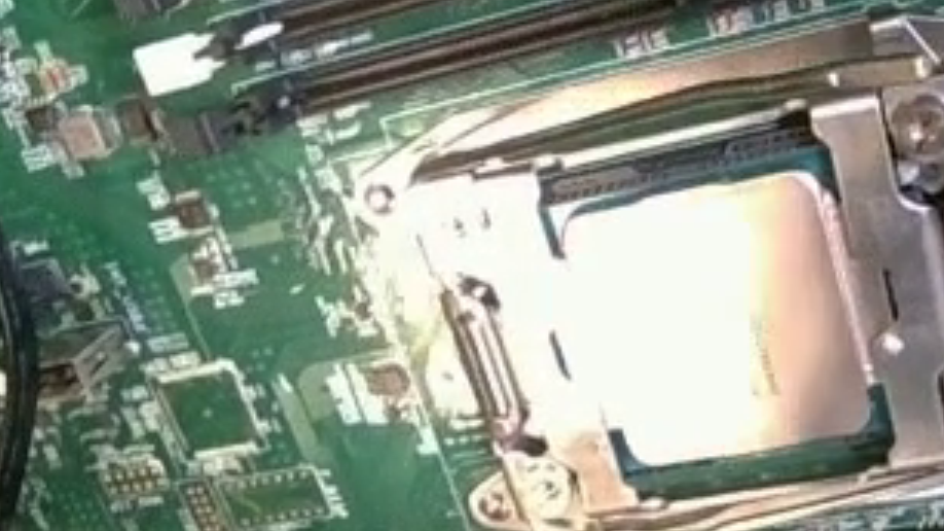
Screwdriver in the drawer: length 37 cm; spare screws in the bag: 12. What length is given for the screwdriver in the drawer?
37 cm
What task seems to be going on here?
It looks like work on or inspection of a computer's circuit board, though no action is visible.
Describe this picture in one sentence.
It is a close-up of a green circuit board with a shiny metal-topped processor held in a metal socket frame, with long dark slots along the top and small components on the left.
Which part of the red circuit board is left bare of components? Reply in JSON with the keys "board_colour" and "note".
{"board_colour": "green", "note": "The board is green, not red; one bare spot is the empty square chip footprint at the lower left."}
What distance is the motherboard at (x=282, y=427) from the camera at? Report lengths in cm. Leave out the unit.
20.7
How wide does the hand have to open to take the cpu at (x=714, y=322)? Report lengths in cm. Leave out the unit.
4.3
